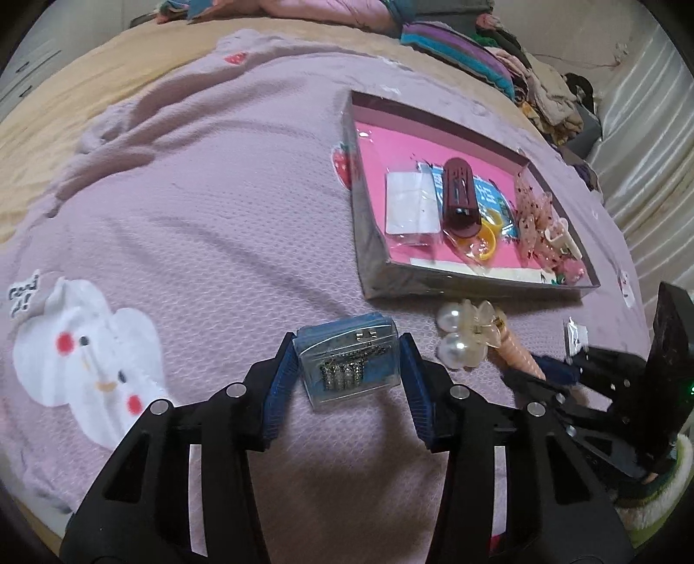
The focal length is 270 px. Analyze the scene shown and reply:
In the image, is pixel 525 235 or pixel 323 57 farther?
pixel 323 57

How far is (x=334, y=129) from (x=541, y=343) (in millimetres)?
284

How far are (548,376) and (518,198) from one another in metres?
0.18

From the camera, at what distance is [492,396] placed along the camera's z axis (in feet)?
0.51

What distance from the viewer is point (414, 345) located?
103 mm

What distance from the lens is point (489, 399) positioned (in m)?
0.15

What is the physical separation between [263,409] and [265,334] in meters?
0.07

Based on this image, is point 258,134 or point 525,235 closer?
point 258,134

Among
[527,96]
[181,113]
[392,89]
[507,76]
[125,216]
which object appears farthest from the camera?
[527,96]

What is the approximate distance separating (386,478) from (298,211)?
17.7 cm

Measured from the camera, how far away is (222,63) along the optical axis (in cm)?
23.8

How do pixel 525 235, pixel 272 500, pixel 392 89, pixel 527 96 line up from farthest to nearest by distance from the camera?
1. pixel 527 96
2. pixel 392 89
3. pixel 525 235
4. pixel 272 500

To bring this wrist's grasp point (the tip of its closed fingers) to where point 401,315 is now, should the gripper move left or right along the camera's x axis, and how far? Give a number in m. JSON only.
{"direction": "right", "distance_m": 0.034}

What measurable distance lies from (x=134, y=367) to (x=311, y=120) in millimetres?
255

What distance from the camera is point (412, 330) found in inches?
6.36

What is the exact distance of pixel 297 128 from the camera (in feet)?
0.72

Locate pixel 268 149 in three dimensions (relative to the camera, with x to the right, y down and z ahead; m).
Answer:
(-0.066, -0.107, 0.201)

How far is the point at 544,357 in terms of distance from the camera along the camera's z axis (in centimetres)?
16.2

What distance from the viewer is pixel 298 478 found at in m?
0.10

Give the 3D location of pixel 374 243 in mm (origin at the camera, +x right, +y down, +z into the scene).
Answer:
(16, -18, 146)

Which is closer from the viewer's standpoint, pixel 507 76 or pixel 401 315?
pixel 401 315

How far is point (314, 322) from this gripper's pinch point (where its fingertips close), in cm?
2.4

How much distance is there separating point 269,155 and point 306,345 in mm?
164

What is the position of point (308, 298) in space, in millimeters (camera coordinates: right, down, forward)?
(-21, 12, 150)

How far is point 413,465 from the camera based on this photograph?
12.0 centimetres

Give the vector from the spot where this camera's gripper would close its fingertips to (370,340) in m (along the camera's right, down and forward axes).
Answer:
(0.010, -0.009, -0.023)

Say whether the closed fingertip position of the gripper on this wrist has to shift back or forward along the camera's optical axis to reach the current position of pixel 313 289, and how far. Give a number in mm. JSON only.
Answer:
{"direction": "forward", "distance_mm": 22}
